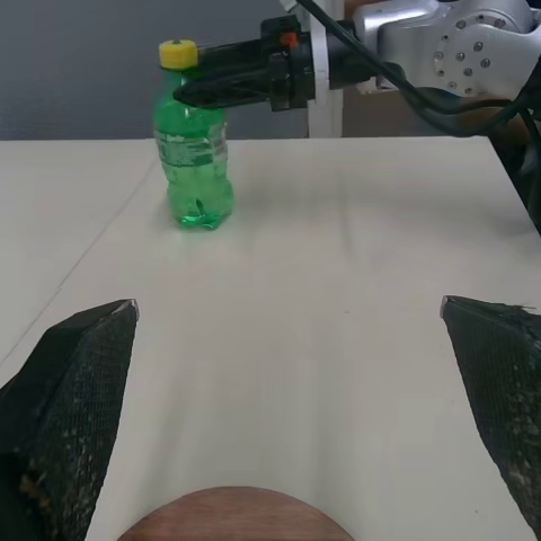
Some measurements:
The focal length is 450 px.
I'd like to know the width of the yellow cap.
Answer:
approximately 2.0 centimeters
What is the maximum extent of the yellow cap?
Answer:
approximately 2.8 centimeters
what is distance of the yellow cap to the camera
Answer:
approximately 32.9 centimeters
